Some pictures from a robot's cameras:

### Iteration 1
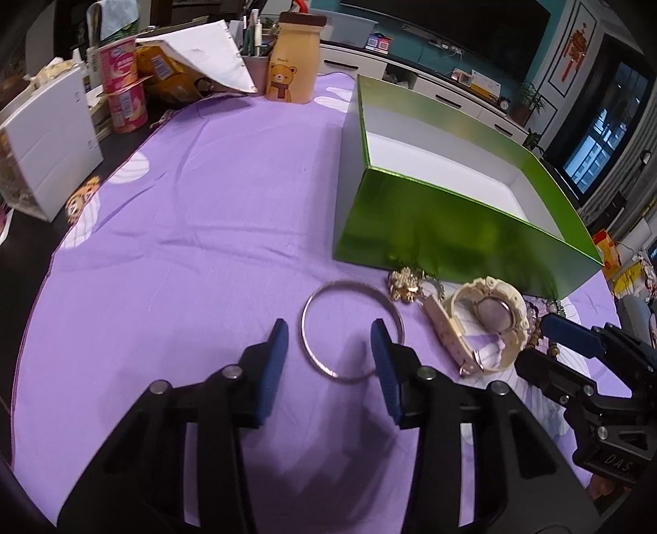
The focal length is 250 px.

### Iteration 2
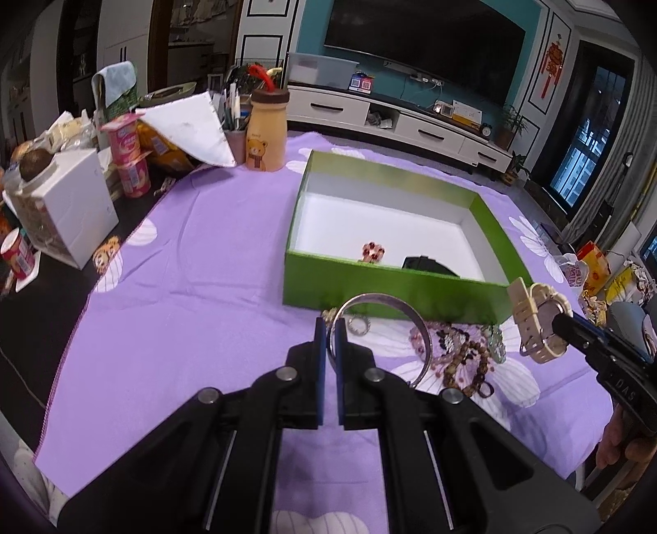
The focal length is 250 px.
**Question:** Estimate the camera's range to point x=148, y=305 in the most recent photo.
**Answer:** about 20.2 cm


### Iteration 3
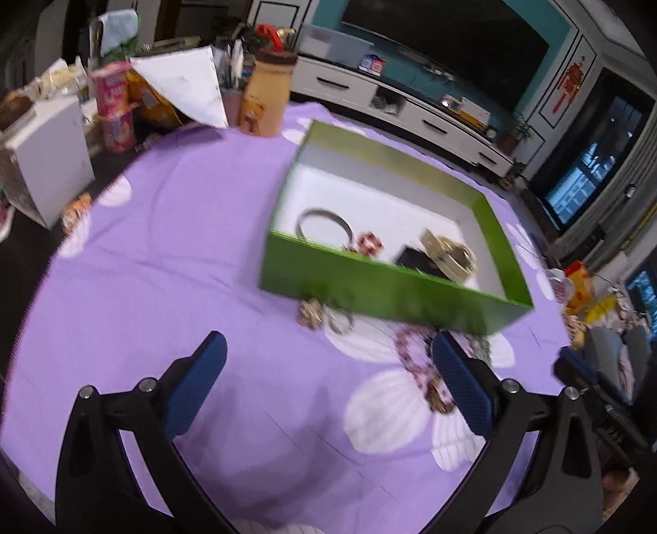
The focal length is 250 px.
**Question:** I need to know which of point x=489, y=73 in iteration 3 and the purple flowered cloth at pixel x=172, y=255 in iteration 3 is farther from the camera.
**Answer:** point x=489, y=73 in iteration 3

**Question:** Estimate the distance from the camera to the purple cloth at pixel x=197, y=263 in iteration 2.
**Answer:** about 24.9 cm

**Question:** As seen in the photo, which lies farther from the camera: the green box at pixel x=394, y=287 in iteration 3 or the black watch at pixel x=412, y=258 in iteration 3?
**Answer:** the black watch

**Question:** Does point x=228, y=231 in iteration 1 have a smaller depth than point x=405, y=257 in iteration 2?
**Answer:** yes

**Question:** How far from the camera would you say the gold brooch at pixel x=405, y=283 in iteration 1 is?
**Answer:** about 15.4 cm

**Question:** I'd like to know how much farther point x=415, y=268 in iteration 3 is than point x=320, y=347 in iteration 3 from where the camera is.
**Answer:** about 6.0 cm

